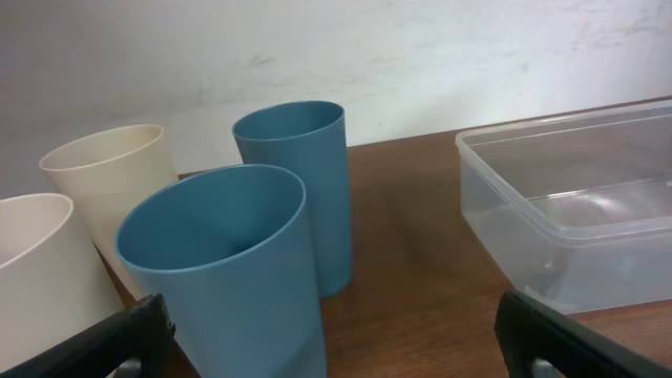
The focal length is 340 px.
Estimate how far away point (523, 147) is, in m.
0.368
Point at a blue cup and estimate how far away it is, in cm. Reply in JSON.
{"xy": [213, 237], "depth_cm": 22.7}
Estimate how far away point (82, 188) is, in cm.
25.3
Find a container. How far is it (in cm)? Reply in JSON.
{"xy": [568, 174], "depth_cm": 39.9}
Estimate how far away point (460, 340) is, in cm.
27.1
